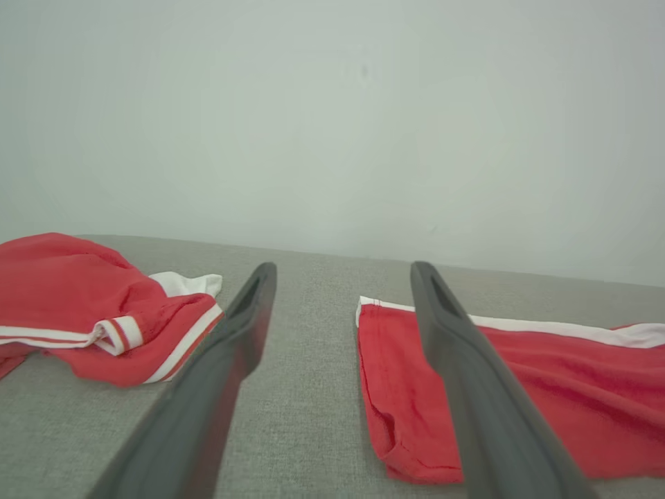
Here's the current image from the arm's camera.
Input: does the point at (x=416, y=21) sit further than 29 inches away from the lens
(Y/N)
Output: N.
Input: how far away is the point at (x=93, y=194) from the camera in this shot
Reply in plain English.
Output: It's about 22.9 inches away.
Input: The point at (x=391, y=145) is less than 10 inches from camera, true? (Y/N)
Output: N.
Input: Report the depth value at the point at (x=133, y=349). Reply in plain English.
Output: It's 9.1 inches away.
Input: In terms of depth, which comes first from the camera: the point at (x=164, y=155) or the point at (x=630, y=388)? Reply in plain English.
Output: The point at (x=630, y=388) is nearer.
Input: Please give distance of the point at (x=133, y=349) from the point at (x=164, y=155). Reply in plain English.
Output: About 16.8 inches, straight-line.
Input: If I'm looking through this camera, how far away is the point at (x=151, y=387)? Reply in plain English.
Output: I'd estimate 9.1 inches.
